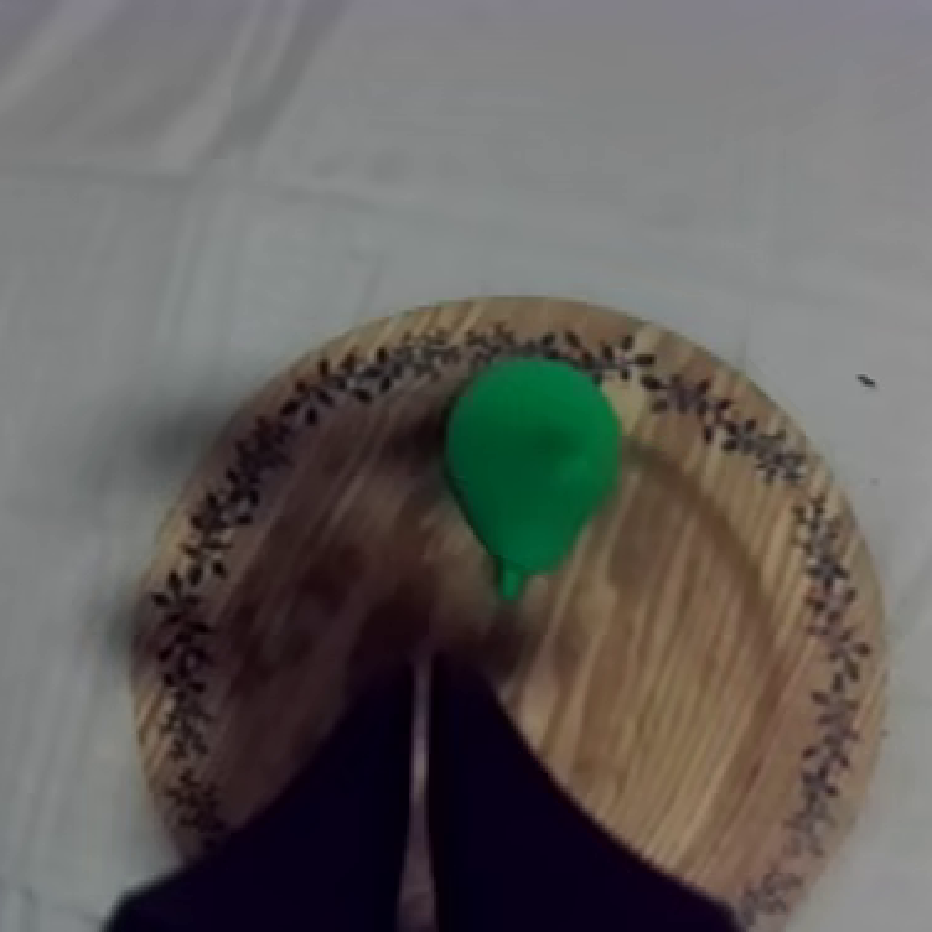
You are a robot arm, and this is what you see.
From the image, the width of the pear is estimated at 6cm.
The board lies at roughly 38cm from the camera.
